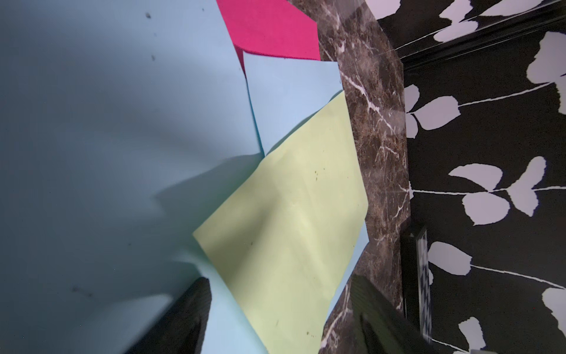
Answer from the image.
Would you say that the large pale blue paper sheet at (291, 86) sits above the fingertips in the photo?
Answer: yes
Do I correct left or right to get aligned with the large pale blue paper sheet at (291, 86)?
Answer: right
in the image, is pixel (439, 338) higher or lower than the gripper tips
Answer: lower
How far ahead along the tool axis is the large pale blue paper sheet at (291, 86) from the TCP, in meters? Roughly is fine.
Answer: about 0.10 meters
